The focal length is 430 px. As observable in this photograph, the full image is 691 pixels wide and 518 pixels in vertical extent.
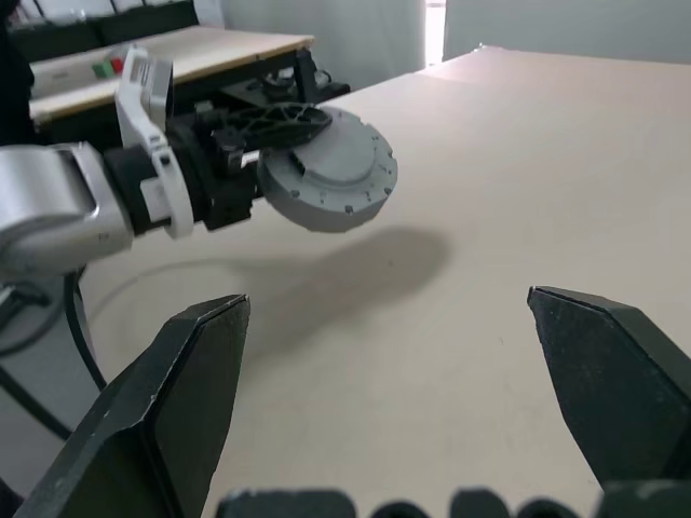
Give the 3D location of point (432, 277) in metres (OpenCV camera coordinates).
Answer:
(0.066, 0.014, 0.303)

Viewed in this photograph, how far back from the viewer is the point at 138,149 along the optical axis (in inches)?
9.04

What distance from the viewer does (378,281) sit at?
30.8 cm

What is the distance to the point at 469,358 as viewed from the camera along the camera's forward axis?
0.788ft

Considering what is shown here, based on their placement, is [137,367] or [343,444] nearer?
[137,367]

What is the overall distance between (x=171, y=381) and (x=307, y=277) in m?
0.26

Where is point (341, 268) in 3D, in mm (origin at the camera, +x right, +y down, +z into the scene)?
(1, 8, 325)

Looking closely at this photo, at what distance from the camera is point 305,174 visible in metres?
0.25

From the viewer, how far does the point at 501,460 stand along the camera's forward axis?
19.0 cm

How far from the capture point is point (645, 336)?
7.0cm

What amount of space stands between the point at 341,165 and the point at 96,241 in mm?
140

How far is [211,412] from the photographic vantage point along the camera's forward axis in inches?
3.00

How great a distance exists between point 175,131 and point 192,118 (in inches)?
0.51

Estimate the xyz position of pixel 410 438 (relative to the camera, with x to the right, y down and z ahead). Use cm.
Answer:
(3.4, 8.8, 20.5)

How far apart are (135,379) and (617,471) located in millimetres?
81

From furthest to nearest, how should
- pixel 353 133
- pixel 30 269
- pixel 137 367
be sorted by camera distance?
1. pixel 353 133
2. pixel 30 269
3. pixel 137 367

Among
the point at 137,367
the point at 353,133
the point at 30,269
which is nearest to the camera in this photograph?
the point at 137,367

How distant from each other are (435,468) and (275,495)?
161mm

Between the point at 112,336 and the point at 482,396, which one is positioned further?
the point at 112,336

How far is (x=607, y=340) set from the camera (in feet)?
0.24

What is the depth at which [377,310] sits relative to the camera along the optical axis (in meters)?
0.28

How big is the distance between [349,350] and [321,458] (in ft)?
0.23

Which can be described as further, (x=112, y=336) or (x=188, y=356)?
(x=112, y=336)
